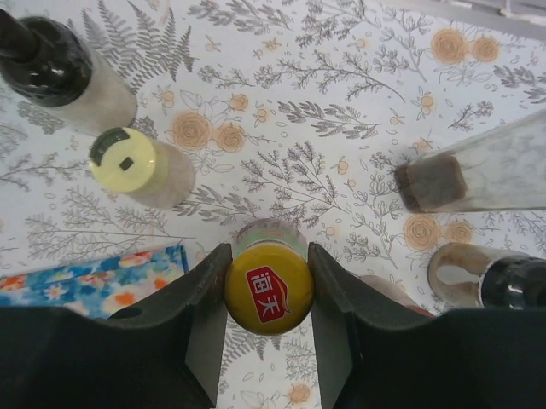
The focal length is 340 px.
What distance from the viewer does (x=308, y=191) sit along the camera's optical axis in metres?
0.346

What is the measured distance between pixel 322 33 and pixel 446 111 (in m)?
0.156

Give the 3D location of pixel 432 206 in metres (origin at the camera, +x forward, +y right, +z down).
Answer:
(0.300, 0.143, -0.001)

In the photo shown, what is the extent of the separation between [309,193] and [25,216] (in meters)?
0.287

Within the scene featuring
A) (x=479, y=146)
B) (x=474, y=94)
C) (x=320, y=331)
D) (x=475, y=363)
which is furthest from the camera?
(x=474, y=94)

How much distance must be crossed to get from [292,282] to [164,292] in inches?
1.85

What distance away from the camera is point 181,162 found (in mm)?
297

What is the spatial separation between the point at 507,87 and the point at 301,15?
0.235m

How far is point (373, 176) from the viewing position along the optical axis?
0.349 metres

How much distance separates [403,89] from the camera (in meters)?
0.354

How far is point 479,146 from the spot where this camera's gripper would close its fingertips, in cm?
17.1

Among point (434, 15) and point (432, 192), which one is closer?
point (432, 192)

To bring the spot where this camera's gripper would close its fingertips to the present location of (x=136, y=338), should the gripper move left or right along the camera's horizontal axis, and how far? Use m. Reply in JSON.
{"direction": "left", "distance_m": 0.017}

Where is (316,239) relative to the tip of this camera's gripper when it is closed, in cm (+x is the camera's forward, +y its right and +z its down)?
(19.5, 4.6, 1.3)

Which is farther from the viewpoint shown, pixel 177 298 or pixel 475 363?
pixel 177 298

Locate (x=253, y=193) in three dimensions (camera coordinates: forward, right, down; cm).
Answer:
(34.3, -2.0, -1.5)

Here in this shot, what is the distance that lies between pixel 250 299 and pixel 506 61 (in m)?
0.404

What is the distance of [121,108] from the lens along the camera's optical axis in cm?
30.9

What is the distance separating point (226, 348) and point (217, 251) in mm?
245

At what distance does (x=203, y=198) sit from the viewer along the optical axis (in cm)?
34.1

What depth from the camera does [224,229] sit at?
34.1 cm

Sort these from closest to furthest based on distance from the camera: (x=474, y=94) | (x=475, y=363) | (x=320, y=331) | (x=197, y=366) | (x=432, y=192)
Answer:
1. (x=475, y=363)
2. (x=197, y=366)
3. (x=320, y=331)
4. (x=432, y=192)
5. (x=474, y=94)

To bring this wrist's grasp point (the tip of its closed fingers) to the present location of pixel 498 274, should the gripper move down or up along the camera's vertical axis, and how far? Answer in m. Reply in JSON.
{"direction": "down", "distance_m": 0.032}

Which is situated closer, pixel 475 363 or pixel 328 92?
pixel 475 363

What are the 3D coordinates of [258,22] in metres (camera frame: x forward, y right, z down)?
(0.349, -0.016, -0.195)

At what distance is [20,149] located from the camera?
13.14 inches

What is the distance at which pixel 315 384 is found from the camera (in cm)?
33.9
